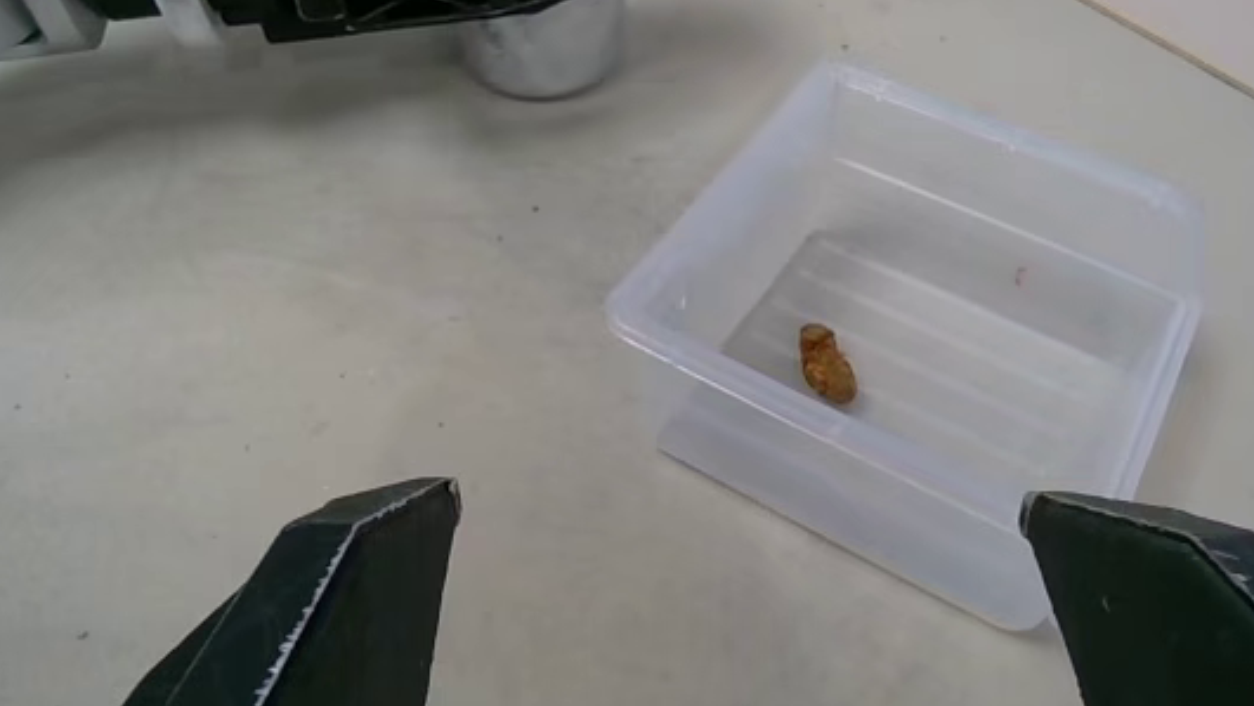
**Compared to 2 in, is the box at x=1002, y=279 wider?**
Yes

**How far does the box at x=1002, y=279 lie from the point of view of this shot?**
0.257 m

